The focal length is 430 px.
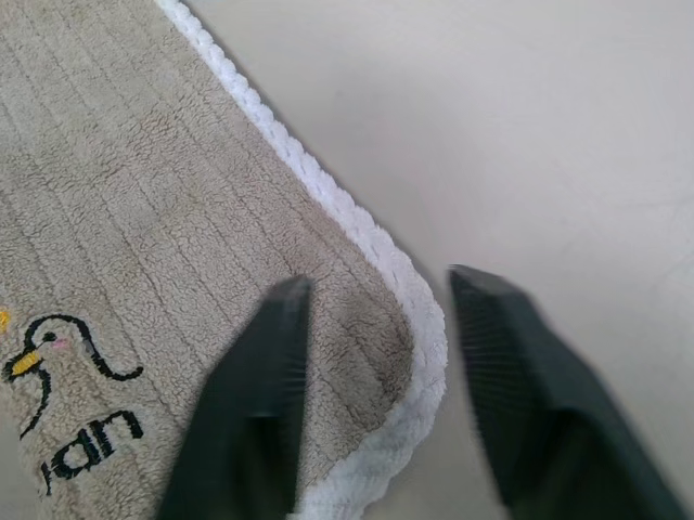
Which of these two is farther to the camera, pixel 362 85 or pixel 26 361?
pixel 362 85

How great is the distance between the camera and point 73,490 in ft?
0.345

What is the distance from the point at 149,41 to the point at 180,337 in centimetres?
13.2

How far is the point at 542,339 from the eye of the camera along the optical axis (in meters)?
0.067

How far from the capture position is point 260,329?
0.073 metres

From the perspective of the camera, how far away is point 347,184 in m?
0.144

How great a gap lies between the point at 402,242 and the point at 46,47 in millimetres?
169

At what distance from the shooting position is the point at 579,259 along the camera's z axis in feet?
0.417

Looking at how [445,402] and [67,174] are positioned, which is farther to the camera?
[67,174]

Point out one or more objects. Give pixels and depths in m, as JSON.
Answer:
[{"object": "white stitched edging", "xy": [358, 232], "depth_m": 0.135}]

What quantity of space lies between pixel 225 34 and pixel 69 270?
0.389 ft

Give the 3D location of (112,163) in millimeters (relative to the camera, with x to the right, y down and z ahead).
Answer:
(-80, -33, 148)

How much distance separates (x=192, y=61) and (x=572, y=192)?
5.95 inches

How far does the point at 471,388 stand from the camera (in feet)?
0.278

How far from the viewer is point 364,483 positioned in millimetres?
101

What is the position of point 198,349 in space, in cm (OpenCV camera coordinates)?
(-4.0, 2.5, 11.9)

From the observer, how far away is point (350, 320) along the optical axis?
120 millimetres
